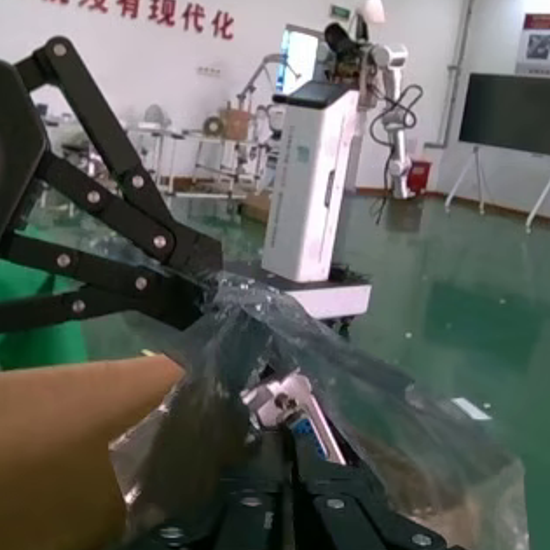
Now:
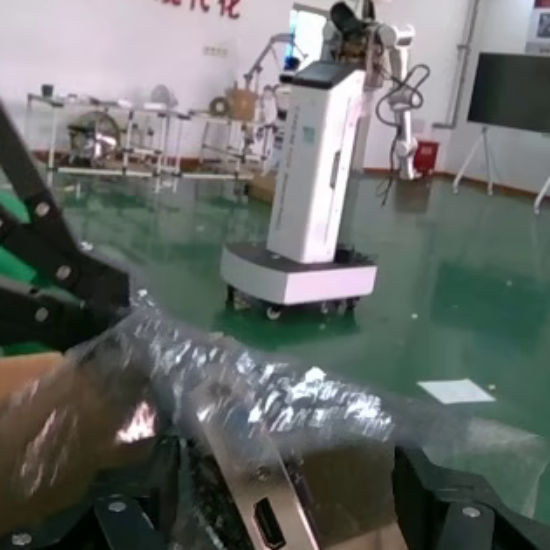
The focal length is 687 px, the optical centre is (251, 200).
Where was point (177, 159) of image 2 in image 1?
[170, 179]
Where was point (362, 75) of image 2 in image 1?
[356, 95]
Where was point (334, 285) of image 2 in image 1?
[329, 304]
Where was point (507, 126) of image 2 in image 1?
[497, 146]
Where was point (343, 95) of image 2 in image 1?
[337, 114]
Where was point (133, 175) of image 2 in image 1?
hidden
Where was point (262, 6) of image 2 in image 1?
[255, 26]
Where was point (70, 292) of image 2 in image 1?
moved
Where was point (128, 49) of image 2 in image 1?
[122, 69]
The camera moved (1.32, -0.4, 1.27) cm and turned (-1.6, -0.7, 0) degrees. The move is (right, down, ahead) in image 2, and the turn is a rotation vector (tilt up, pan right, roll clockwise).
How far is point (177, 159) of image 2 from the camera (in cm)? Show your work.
Match in image 1: (170, 179)
Lens distortion: small
Corrected for the turn = (170, 179) rotated by (1.6, 0.7, 0) degrees = (178, 160)
Shift in x = 178 - 177 = 1 px, too small to triangulate
Depth by eye ≈ 616.0 cm
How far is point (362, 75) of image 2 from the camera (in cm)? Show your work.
Match in image 1: (356, 95)
Lens distortion: small
Corrected for the turn = (356, 95) rotated by (1.6, 0.7, 0) degrees = (365, 75)
Shift in x = 365 - 362 = 3 px, too small to triangulate
Depth by eye ≈ 309.4 cm
